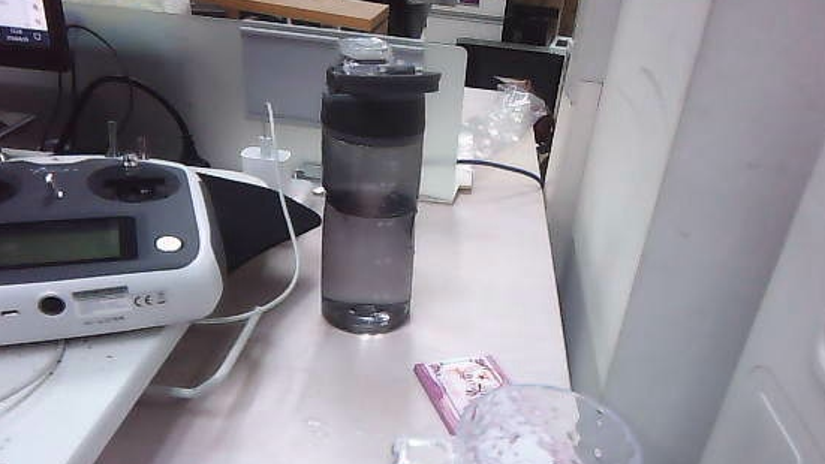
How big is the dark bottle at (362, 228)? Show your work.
Real size ≈ 20.7 cm
Endpoints: (350, 330), (386, 44)
Size in the image = √((386 - 350)² + (330 - 44)²) = 288 px
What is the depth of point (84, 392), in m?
0.345
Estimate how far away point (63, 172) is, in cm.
43.2
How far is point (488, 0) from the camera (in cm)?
385.7
